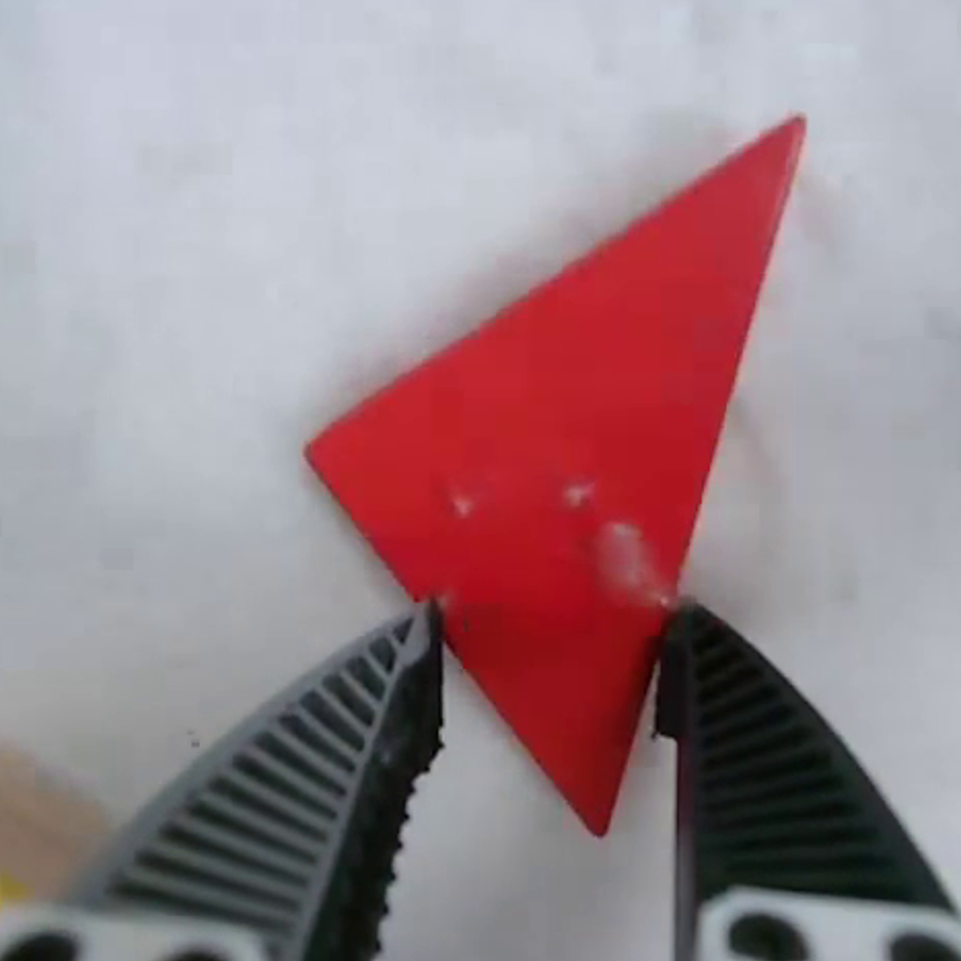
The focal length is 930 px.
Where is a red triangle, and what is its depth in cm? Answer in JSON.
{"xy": [525, 476], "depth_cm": 11.1}
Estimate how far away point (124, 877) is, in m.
0.082
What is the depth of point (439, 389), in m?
0.110
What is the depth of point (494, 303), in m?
0.109
